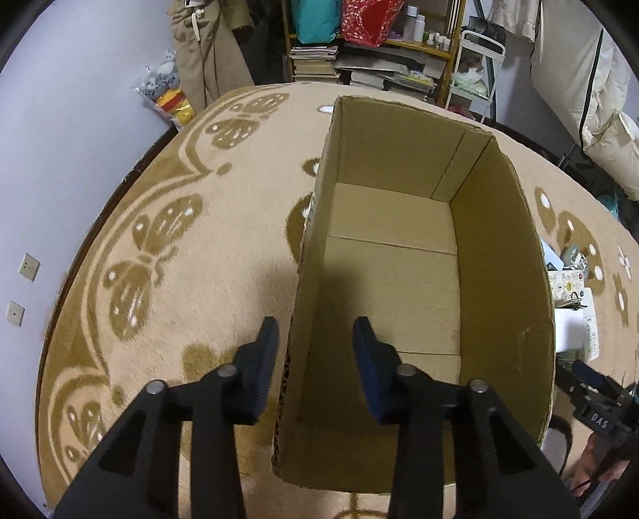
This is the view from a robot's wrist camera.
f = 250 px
Let me know the depth of pixel x=197, y=149.
Options: 1173 millimeters | 506 millimeters | 770 millimeters | 332 millimeters
Answer: 332 millimeters
From the camera's point of view, how much farther is the plush toy bag @ x=168, y=92 than pixel x=154, y=345?
Options: 109 millimeters | 240 millimeters | 50 millimeters | 527 millimeters
Answer: 527 millimeters
From this vantage point, how far off is the beige patterned blanket @ x=200, y=280?
Options: 222 millimeters | 136 millimeters
Answer: 222 millimeters
Please verify whether the lens is less than 100 millimeters from pixel x=215, y=300.
Options: Yes | No
Answer: No
quick q: the open cardboard box @ x=399, y=256 farther from cam than pixel x=315, y=210?
Options: No | Yes
Answer: Yes
Could you estimate how far pixel x=169, y=185 is from the camera?
Options: 65 millimeters | 139 millimeters | 297 millimeters
Answer: 297 millimeters
What's the depth of pixel x=351, y=428 in this frame?
Options: 162 millimeters | 338 millimeters
Answer: 162 millimeters
